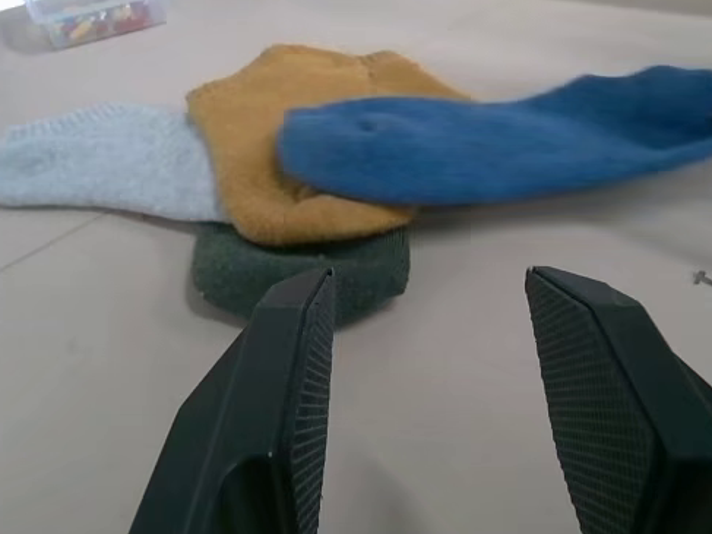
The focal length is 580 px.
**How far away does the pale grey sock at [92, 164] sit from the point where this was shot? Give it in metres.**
0.26m.

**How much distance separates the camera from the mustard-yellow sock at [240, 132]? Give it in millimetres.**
254mm.

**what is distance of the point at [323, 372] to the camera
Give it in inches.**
3in.

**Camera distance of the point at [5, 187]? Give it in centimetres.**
25cm.

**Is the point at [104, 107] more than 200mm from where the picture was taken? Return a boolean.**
True

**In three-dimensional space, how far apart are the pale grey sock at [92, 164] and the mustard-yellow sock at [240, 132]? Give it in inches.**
3in.

